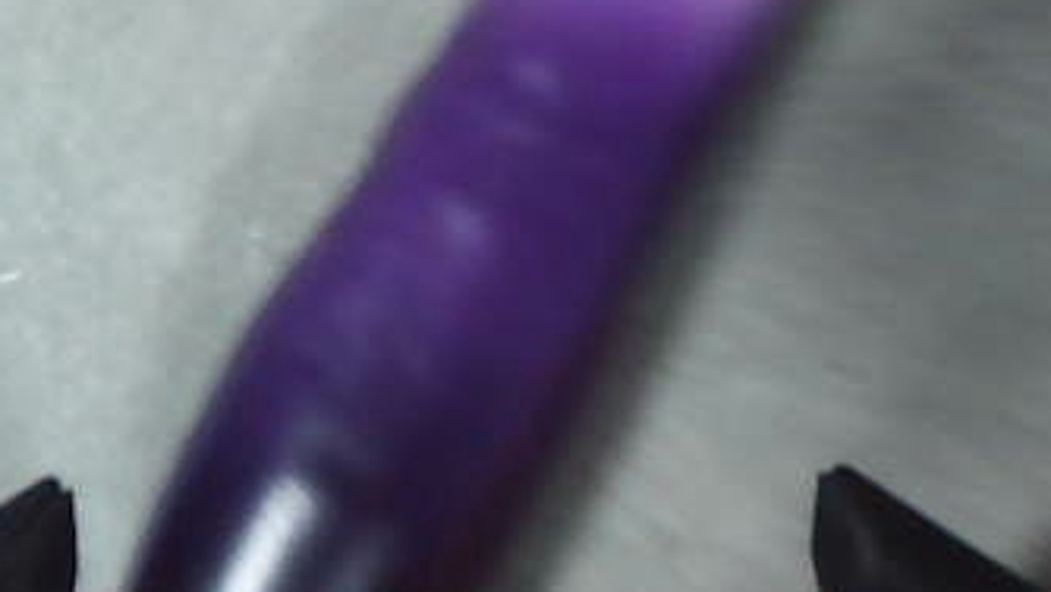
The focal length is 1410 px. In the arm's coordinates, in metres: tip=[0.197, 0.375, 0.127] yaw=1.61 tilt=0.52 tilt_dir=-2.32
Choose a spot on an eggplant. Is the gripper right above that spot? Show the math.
Eggplant: pixel (483, 281)
Going straight down, the gripper lands at: (689, 370)
Error right in the image ~ -0.019 m
Error up in the image ~ 0.015 m
Image right, in the arm's axes = (cos(yaw), sin(yaw)) = (cos(1.61), sin(1.61)) = (-0.039, 0.999)
Image up, in the arm's axes = (-sin(yaw), cos(yaw)) = (-0.999, -0.039)
Move = error right * image right + error up * image up = -0.019 * (-0.039, 0.999) + 0.015 * (-0.999, -0.039) = (-0.014, -0.020) m
Target = tip + move = (0.197, 0.375) + (-0.014, -0.020) = (0.183, 0.355) m
Length of the move = sqrt((-0.014)**2 + (-0.020)**2) = 0.024 m
Lined up (within 0.02 m)? 0.024 >= 0.02, so no
